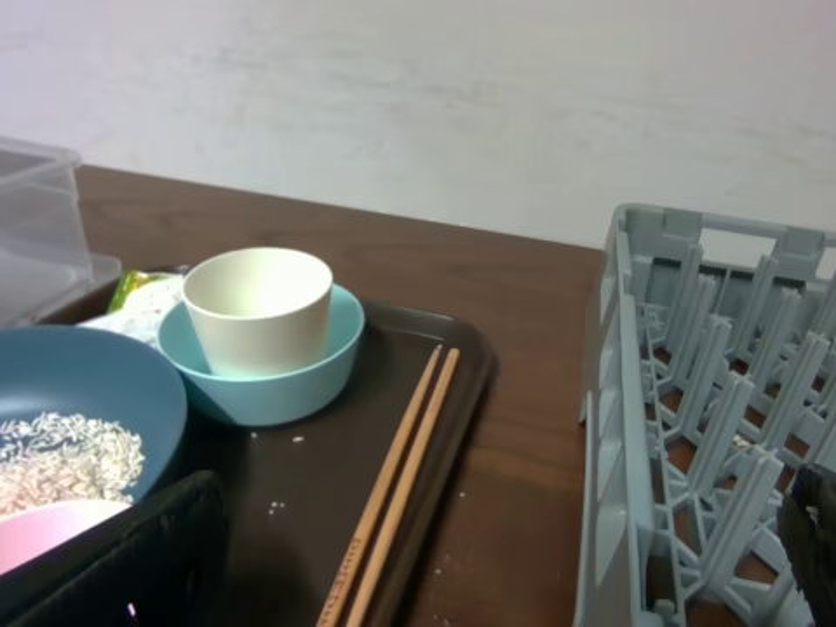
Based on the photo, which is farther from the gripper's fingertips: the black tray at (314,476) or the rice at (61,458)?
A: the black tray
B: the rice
B: the rice
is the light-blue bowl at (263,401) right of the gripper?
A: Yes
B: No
B: No
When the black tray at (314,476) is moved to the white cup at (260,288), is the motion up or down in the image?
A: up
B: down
A: up
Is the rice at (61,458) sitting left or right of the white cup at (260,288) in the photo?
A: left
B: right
A: left
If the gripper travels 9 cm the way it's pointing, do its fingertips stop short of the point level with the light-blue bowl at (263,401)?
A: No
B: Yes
B: Yes
